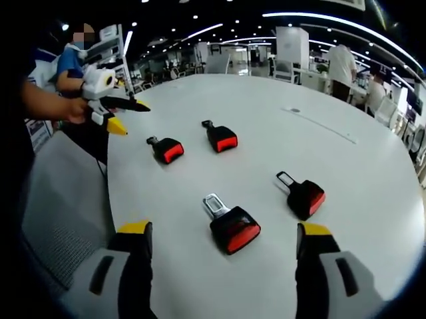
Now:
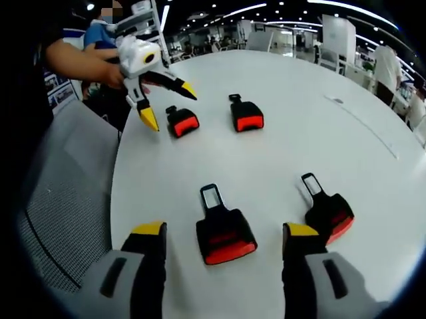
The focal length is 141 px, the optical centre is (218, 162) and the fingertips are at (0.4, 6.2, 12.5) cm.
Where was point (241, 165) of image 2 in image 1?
[227, 177]
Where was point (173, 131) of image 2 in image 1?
[162, 159]
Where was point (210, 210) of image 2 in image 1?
[216, 213]
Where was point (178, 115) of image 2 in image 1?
[163, 145]
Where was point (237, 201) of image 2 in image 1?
[233, 202]
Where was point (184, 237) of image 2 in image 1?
[199, 239]
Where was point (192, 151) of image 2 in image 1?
[183, 173]
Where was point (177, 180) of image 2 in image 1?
[178, 197]
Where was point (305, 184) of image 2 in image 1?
[280, 180]
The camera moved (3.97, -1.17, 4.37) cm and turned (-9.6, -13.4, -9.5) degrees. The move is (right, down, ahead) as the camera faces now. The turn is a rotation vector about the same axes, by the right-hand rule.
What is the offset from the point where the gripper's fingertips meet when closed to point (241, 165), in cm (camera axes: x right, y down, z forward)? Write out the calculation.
In image 1: (227, 177)
Lens distortion: small
Corrected for the turn = (227, 177) rotated by (9.6, 13.4, 9.5) degrees = (260, 158)
Parallax in x = 260 − 241 = 19 px
Pixels from centre = 260 − 218 = 42 px
Depth = (focal length × move right − pixels from centre × move ahead) / parallax = (141 × 3.97 − 42 × 4.37) / 19 = (559.77 − 183.54) / 19 = 376.23 / 19 = 19.8 cm
Right of the camera = (x − centre x) × depth / focal length = (241 − 218) × 19.8 / 141 = 3.2 cm
Down from the camera = (y − centre y) × depth / focal length = (165 − 162) × 19.8 / 141 = 0.4 cm
From the fingertips = (right, down, depth) − fingertips = (3.2, 0.4, 19.8) − (0.4, 6.2, 12.5) = (2.8, -5.8, 7.3) cm
Is that point where the fingertips would close? no
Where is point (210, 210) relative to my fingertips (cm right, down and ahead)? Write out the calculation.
In image 1: (216, 213)
Lens distortion: small
Corrected for the turn = (216, 213) rotated by (9.6, 13.4, 9.5) degrees = (242, 190)
Parallax in x = 242 − 210 = 32 px
Pixels from centre = 242 − 218 = 24 px
Depth = (focal length × move right − pixels from centre × move ahead) / parallax = (141 × 3.97 − 24 × 4.37) / 32 = (559.77 − 104.88) / 32 = 454.89 / 32 = 14.2 cm
Right of the camera ≈ -0.9 cm
Down from the camera ≈ 5.0 cm
From the fingertips = (right, down, depth) − fingertips = (-0.9, 5.0, 14.2) − (0.4, 6.2, 12.5) = (-1.3, -1.2, 1.7) cm
Is that point where the fingertips would close? no
